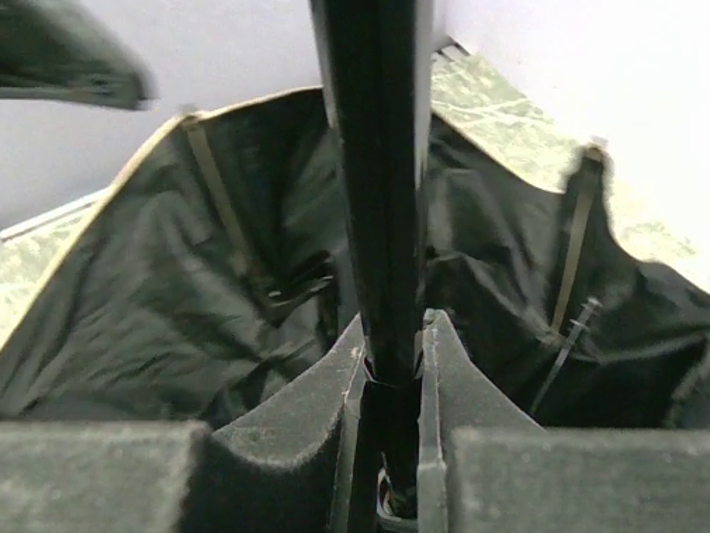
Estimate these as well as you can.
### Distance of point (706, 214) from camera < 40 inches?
Yes

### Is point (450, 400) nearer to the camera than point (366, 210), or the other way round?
Point (366, 210)

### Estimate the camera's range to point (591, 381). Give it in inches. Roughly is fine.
About 11 inches

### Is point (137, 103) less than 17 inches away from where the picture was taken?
Yes

